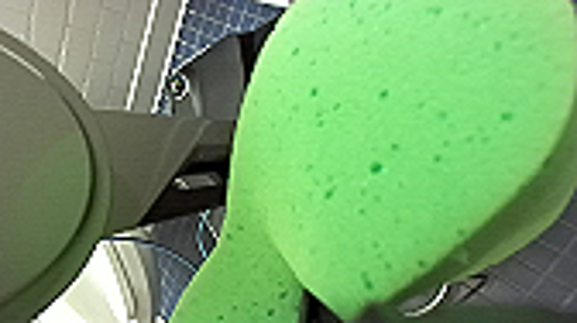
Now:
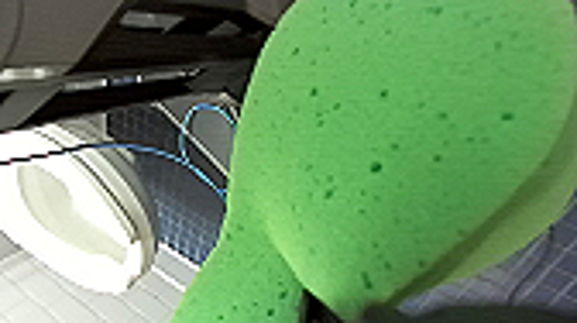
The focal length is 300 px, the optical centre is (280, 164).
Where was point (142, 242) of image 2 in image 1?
[138, 320]
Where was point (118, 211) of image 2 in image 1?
[124, 285]
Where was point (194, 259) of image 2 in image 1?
out of view
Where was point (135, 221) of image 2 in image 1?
[138, 298]
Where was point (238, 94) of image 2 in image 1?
hidden
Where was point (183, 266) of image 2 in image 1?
out of view
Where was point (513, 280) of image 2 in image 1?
out of view
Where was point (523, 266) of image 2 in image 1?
out of view
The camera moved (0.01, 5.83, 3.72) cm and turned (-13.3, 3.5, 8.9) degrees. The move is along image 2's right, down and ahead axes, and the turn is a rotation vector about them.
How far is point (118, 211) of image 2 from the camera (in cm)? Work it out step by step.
Same point in image 1: (124, 285)
Lens distortion: small
With the camera's turn undone = (124, 285) rotated by (13.3, -3.5, -8.9) degrees = (127, 235)
Parallax in y = 235 - 211 = 24 px
Pixels from centre = 235 - 164 = 71 px
Depth = (focal length * move down - pixels from centre * move ahead) / parallax = (300 * 5.83 - 71 * 3.72) / 24 = (1749 - 264.12) / 24 = 1484.88 / 24 = 61.9 cm
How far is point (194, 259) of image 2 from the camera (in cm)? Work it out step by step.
Same point in image 1: out of view, so can't triangulate
Estimated depth ~ 115.4 cm
